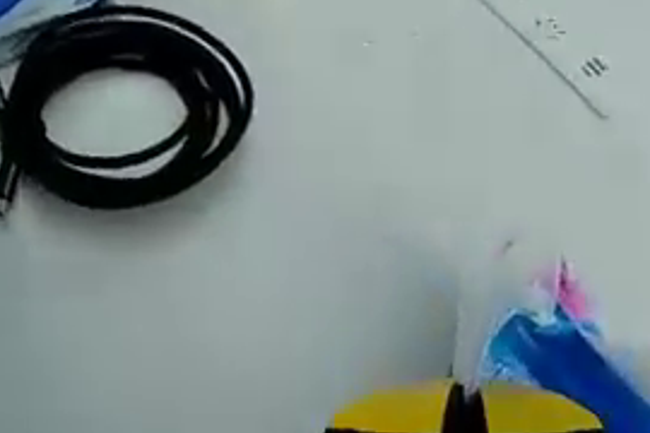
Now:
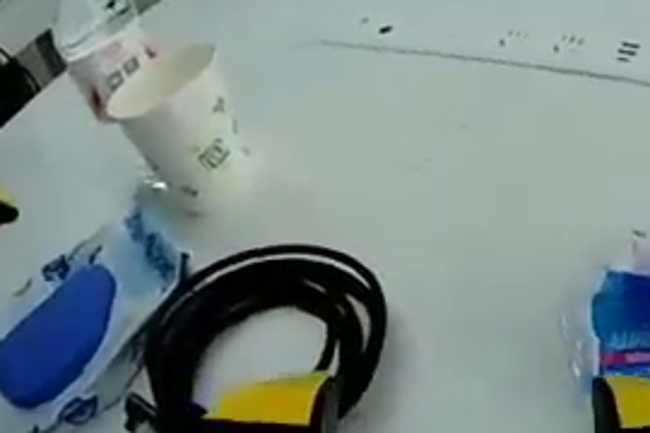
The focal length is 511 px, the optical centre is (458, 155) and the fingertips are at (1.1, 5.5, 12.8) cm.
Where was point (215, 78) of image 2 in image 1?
out of view
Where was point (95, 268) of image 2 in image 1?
out of view
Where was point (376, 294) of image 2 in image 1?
[244, 115]
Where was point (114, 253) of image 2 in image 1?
out of view
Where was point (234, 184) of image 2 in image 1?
out of view
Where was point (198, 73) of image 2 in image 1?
out of view
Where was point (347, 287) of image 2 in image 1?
[225, 95]
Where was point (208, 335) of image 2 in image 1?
[88, 65]
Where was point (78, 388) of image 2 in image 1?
out of view
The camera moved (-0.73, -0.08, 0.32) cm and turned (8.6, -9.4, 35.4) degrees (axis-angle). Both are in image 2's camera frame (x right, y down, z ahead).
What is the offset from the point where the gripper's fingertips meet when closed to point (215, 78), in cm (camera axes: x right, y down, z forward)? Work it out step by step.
In image 1: out of view, so can't triangulate
Depth by eye ≈ 25.5 cm
Right of the camera ≈ -13.3 cm
Down from the camera ≈ -4.2 cm
From the fingertips = (right, down, depth) - fingertips = (-13.3, -4.2, 25.5) - (1.1, 5.5, 12.8) = (-14.4, -9.7, 12.7) cm
Between the fingers? no
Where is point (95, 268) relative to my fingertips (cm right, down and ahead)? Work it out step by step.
In image 1: out of view, so can't triangulate
Depth by eye ≈ 25.0 cm
Right of the camera ≈ -22.4 cm
Down from the camera ≈ 7.0 cm
From the fingertips = (right, down, depth) - fingertips = (-22.4, 7.0, 25.0) - (1.1, 5.5, 12.8) = (-23.5, 1.5, 12.2) cm
Between the fingers? no
